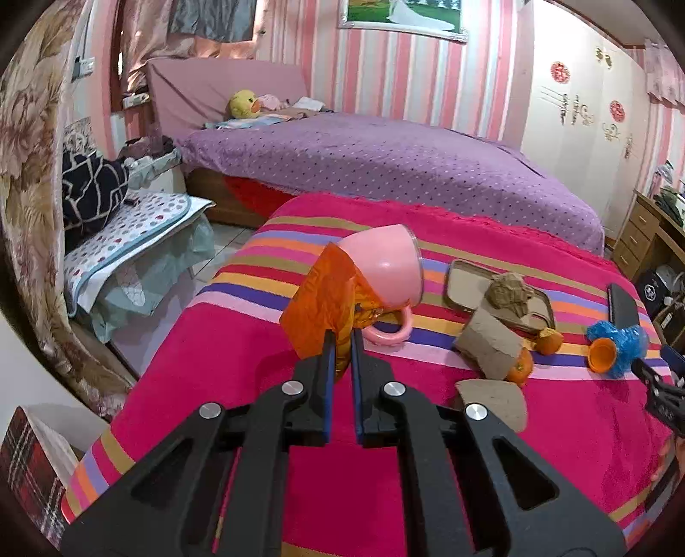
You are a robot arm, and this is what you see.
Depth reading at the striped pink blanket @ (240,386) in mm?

176 mm

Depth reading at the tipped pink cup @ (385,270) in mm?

208 mm

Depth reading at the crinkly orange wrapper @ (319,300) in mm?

130 mm

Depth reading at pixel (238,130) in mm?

1180 mm

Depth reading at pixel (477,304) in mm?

258 mm

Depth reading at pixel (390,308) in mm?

222 mm

